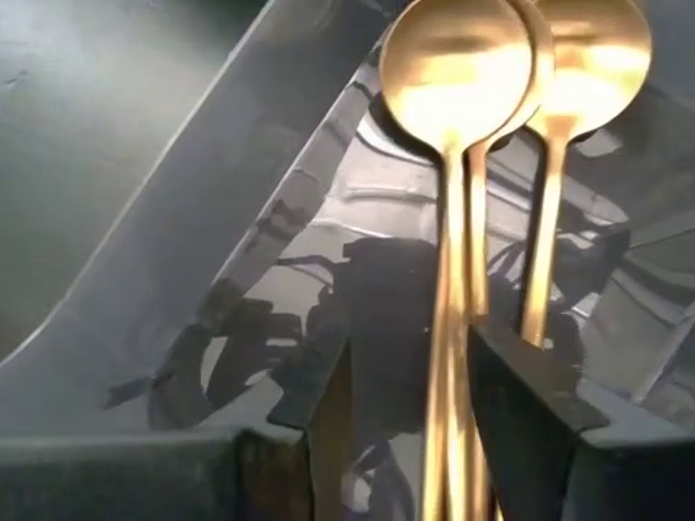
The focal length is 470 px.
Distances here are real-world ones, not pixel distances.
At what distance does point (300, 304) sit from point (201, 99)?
2.84 inches

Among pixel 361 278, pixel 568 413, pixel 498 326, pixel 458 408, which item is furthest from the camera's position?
pixel 361 278

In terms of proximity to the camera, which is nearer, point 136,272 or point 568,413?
point 568,413

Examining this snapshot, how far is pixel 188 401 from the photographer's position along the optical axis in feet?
0.497

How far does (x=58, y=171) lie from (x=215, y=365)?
0.262 ft

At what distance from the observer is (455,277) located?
0.427 ft

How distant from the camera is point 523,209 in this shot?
138mm

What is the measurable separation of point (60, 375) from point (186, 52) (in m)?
0.110

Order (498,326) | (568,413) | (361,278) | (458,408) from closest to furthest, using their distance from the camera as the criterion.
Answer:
(568,413) → (498,326) → (458,408) → (361,278)

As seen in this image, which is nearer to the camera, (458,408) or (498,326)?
(498,326)

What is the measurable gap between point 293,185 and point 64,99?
0.080m

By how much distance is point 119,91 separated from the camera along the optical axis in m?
0.154

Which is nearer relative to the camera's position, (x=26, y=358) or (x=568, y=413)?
(x=568, y=413)

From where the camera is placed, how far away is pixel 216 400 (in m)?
0.150

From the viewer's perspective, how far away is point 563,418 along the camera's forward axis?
65 millimetres

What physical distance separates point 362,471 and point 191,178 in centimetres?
10.3

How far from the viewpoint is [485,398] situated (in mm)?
95

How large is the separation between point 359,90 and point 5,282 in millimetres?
128

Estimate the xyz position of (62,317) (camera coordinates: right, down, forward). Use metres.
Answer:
(-0.090, 0.018, 0.153)

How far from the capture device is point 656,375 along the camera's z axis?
136 millimetres

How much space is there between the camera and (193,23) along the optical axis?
0.504 ft

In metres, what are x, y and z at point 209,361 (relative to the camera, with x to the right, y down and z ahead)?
(-0.043, 0.032, 0.151)

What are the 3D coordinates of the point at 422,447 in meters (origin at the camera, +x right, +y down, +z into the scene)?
(0.022, 0.055, 0.137)
